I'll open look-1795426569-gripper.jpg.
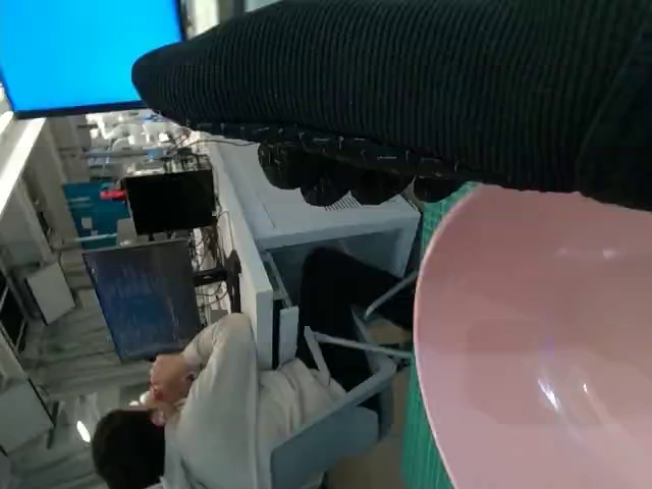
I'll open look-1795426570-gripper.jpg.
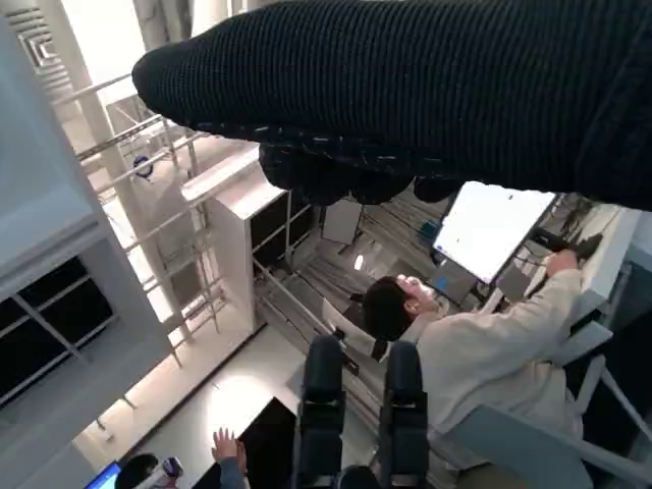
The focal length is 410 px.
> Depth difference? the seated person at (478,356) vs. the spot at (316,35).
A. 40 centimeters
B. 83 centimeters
B
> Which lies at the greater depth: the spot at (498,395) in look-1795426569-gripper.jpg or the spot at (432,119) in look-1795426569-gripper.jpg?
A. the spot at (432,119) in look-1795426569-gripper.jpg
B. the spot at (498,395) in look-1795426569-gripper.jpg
B
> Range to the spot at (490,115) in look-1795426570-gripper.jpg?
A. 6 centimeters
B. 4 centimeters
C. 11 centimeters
A
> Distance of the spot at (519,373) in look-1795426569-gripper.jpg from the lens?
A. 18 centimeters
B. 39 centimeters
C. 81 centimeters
A
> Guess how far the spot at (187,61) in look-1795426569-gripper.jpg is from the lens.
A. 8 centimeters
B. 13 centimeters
A
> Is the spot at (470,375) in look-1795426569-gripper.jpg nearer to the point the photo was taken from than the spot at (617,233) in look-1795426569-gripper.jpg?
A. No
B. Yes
A
